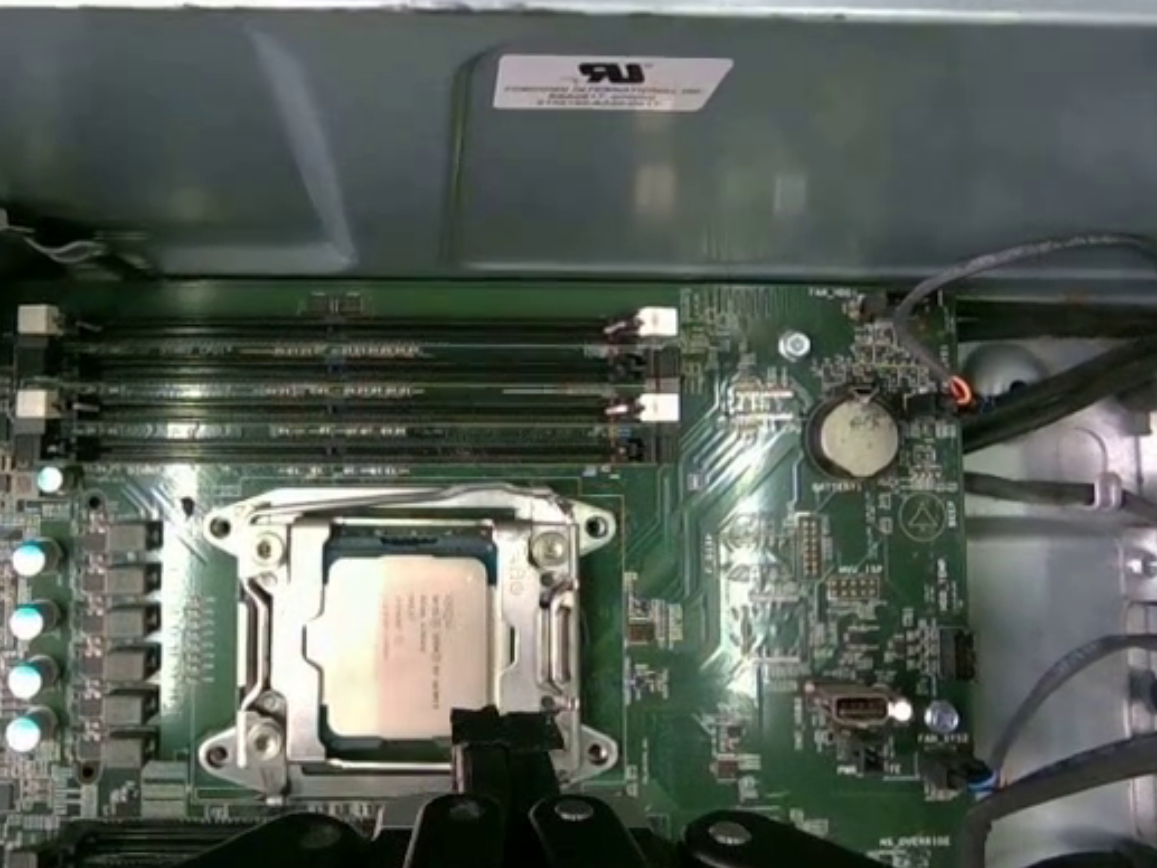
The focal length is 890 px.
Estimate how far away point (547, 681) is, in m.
0.214
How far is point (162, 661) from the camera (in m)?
0.219
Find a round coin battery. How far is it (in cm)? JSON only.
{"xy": [849, 435], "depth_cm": 22.1}
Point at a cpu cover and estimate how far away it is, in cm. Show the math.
Pixel: (406, 515)
Opposite edges: (239, 645), (579, 640)
Apparent size = √((579 − 239)² + (645 − 640)²) = 340 px
Real size ≈ 8.3 cm
Distance = focal length × real size ÷ apparent size = 890 × 8.3 ÷ 340 = 21.7 cm
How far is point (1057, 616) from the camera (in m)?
0.240
